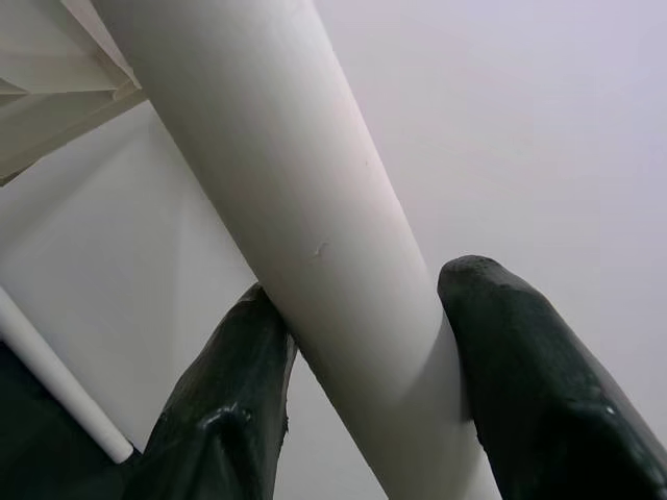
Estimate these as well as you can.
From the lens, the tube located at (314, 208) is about 6.7 centimeters away.
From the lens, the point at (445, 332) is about 7.6 centimeters away.
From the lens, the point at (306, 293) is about 7.0 centimeters away.
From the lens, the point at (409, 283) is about 7.4 centimeters away.
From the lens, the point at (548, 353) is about 5.9 centimeters away.
